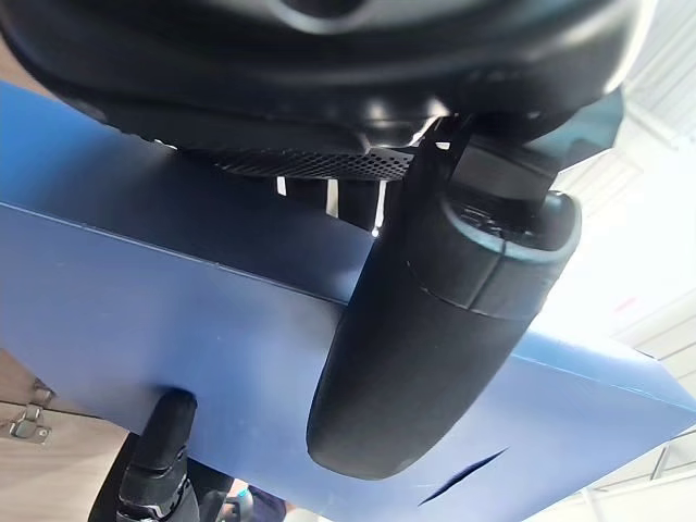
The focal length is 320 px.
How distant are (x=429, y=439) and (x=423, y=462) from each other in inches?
4.29

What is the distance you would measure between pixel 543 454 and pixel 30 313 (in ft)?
0.703

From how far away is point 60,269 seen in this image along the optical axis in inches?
3.71

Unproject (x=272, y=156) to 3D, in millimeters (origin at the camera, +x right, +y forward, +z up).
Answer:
(-23, 85, 32)

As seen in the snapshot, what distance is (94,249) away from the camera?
8.4cm

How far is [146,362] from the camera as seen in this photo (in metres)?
0.136

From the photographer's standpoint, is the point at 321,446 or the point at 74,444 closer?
the point at 321,446

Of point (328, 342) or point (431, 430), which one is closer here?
point (431, 430)

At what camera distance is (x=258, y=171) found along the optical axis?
0.094 meters

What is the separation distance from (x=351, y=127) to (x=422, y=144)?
0.016 meters

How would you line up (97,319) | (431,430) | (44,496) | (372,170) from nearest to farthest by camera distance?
1. (431,430)
2. (372,170)
3. (97,319)
4. (44,496)

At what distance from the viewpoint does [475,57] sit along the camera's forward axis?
0.040 metres

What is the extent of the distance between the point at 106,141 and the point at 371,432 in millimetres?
104

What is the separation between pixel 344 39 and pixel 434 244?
0.091 ft

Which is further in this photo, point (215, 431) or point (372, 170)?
point (215, 431)

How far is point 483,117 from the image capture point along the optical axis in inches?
2.01

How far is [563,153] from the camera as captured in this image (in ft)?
0.171

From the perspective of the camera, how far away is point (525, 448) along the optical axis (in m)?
0.143

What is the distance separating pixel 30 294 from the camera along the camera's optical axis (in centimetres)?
10.8

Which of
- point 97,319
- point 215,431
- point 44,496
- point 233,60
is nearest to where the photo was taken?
point 233,60

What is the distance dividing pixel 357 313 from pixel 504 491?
18.1 centimetres

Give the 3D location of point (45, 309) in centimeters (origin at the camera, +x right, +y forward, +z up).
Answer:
(-11.2, 11.4, -1.1)

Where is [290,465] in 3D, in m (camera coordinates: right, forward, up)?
(-0.043, 0.198, -0.114)
